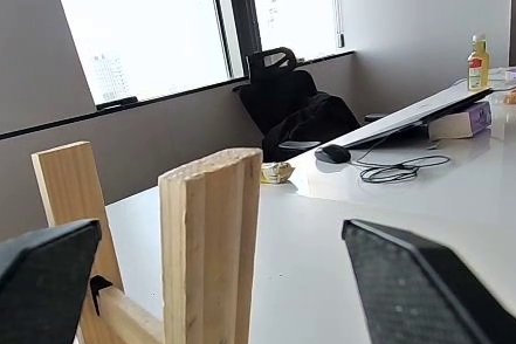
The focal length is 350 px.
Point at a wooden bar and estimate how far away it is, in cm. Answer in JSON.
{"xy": [210, 195], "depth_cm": 11.8}
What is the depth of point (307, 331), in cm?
35.4
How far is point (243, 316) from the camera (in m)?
0.150
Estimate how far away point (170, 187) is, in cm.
11.8
